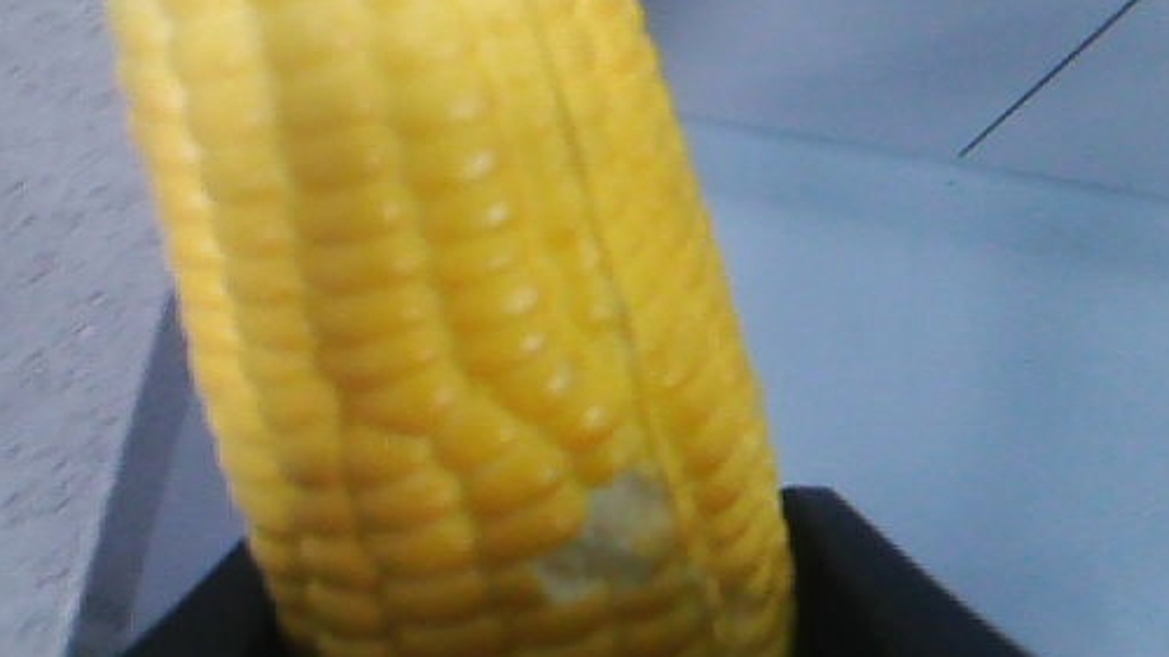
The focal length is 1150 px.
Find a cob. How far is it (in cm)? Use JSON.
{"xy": [468, 356], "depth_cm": 8.4}
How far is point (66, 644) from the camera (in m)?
0.272
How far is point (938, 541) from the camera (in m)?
1.082
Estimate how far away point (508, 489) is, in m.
0.085
